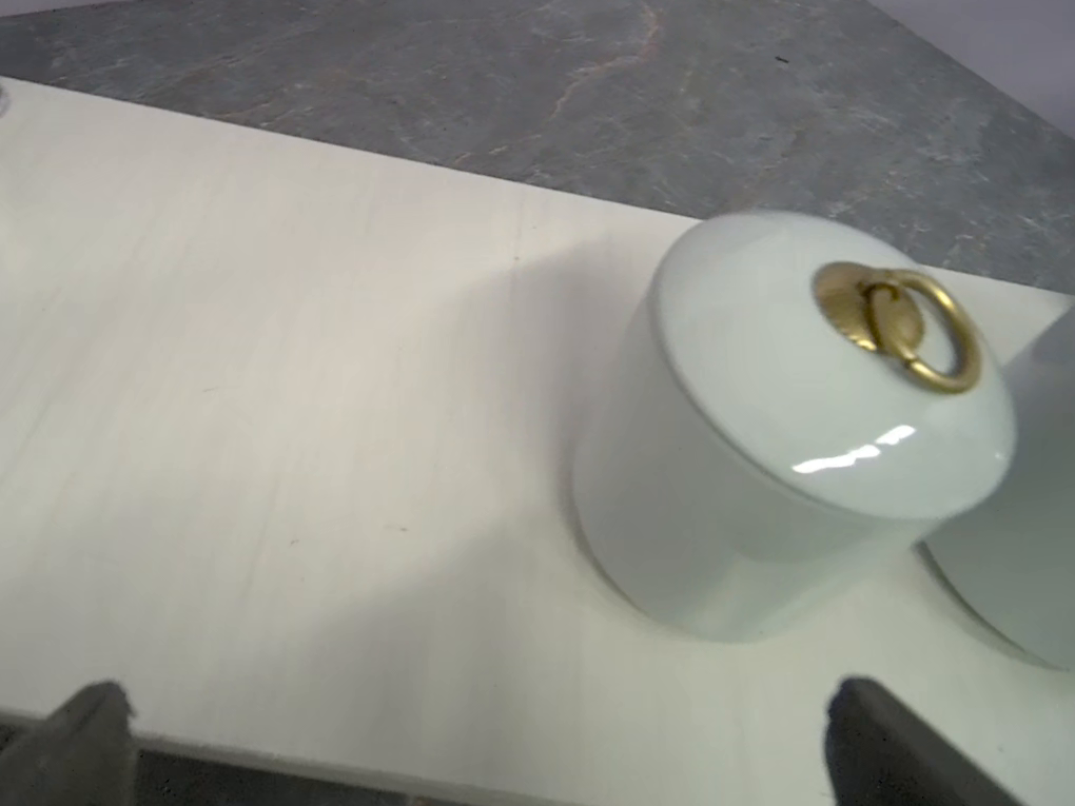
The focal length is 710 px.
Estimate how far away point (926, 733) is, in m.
0.080
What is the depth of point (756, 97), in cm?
48.1
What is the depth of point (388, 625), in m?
0.174
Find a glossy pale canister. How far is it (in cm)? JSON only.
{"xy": [796, 431], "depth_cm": 12.7}
